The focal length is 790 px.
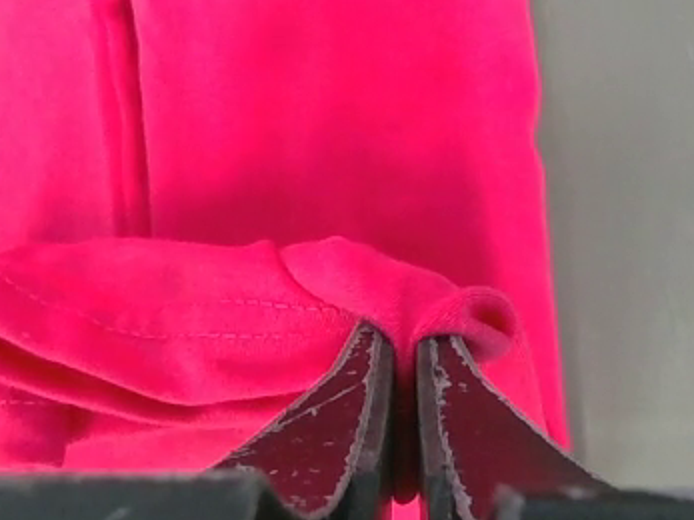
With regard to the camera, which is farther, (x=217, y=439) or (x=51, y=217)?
(x=51, y=217)

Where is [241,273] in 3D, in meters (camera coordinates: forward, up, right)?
(0.155, -0.002, -0.020)

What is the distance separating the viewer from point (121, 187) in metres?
0.236

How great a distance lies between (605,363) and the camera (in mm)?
215

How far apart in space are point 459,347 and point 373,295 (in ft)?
0.084

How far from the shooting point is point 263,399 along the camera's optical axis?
15.5 centimetres

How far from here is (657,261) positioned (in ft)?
0.674

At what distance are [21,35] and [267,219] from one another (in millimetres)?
94

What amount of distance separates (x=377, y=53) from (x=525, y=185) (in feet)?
0.176

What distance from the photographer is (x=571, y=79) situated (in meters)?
0.204

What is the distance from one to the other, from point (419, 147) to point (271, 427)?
13.2 centimetres

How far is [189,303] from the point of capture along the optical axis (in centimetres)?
15.7

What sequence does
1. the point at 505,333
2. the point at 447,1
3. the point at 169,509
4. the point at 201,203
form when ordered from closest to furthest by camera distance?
the point at 169,509, the point at 505,333, the point at 447,1, the point at 201,203

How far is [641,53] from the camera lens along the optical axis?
0.647 feet

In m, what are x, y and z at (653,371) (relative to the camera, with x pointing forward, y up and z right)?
(0.211, -0.031, 0.085)

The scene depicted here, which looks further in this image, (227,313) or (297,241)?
(297,241)

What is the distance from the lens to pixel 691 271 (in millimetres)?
203

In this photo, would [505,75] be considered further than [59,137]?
No

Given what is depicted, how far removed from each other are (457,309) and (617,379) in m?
0.101

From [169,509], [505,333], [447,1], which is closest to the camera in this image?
[169,509]

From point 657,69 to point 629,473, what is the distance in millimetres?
113

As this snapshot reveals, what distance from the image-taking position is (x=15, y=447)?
169mm

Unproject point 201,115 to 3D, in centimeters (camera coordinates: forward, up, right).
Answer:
(22.3, 4.1, -4.0)
